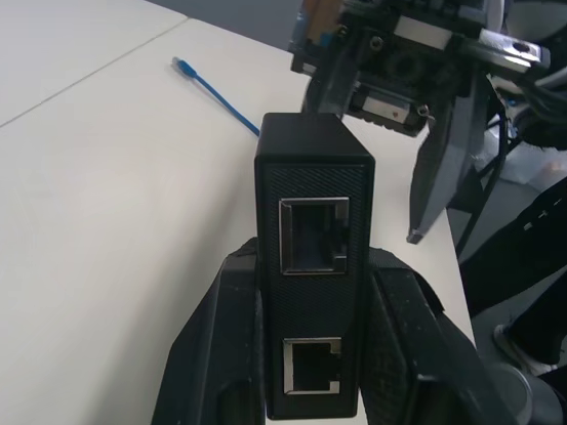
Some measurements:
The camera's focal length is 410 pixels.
Input: What distance separates the spot at pixel column 289, row 179 from the camera?
Output: 7.1 cm
Input: Any small matte-black plastic box in view?
Output: Yes
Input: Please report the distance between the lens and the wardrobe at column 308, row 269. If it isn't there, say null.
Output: null
